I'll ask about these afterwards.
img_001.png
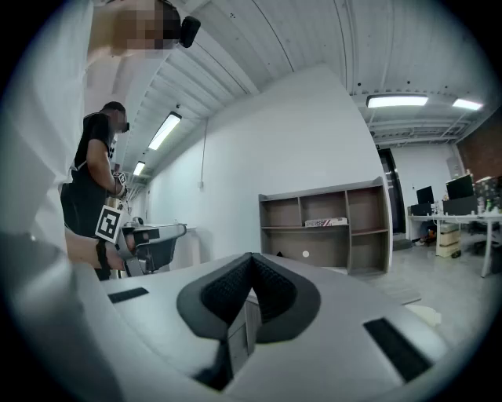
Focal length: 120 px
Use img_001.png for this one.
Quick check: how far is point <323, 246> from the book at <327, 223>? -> Approximately 22.3 cm
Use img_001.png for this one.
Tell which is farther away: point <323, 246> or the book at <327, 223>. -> Point <323, 246>
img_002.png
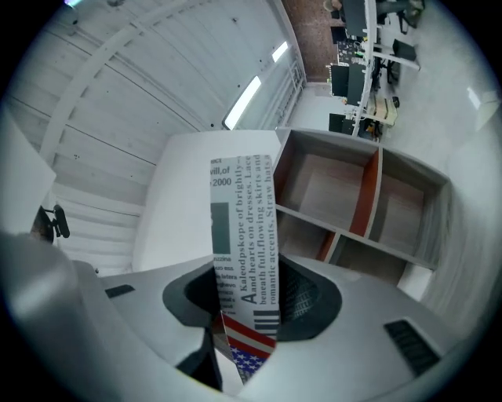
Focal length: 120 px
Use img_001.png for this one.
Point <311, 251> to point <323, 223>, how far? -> Approximately 26.6 cm
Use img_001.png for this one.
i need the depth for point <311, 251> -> Approximately 75.6 cm
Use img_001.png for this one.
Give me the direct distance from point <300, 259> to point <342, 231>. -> Approximately 35.6 cm
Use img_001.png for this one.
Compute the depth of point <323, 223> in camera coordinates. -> Approximately 62.3 cm
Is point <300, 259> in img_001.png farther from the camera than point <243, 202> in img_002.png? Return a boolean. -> True
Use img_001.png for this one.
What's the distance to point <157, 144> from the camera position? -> Approximately 153.6 cm
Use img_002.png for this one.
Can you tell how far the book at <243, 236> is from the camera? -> Approximately 8.8 cm
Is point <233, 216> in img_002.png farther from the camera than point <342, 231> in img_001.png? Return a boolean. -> False
